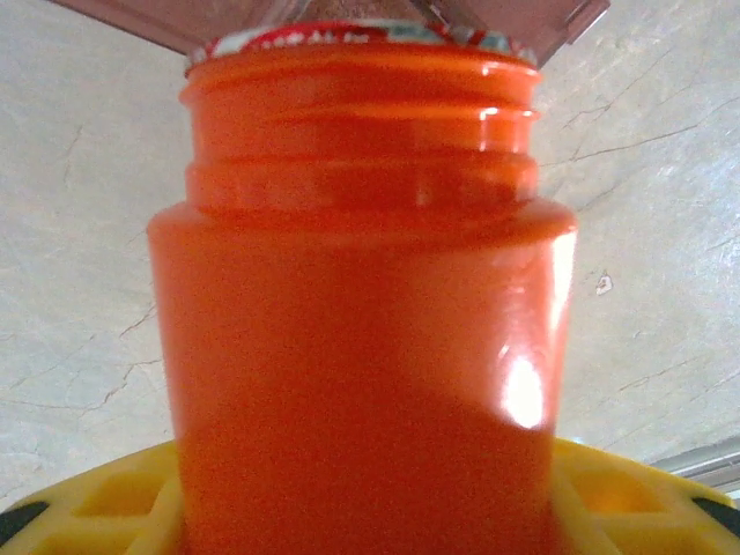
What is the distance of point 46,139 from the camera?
103 millimetres

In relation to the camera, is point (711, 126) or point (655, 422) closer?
point (711, 126)

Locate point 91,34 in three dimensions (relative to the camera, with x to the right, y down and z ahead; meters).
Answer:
(-0.054, -0.049, 0.089)

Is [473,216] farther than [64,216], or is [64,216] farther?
[64,216]

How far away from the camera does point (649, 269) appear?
0.479ft

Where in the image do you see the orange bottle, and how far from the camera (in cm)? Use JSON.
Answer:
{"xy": [359, 324], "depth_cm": 4.7}

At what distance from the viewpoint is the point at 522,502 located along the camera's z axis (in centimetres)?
5.8

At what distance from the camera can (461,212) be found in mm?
51

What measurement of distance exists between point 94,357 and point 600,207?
16.8 cm

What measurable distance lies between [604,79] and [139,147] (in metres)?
0.109

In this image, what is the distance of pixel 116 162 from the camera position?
0.353 ft

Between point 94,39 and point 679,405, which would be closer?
point 94,39

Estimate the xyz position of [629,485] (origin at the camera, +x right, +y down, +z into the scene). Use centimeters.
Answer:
(3.8, 2.9, 6.3)

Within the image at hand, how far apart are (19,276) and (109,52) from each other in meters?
0.075

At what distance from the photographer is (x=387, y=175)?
0.048m

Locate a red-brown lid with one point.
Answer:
[545, 23]

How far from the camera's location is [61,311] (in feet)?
0.455

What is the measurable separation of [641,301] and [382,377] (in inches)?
5.63

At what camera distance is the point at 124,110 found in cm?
9.9
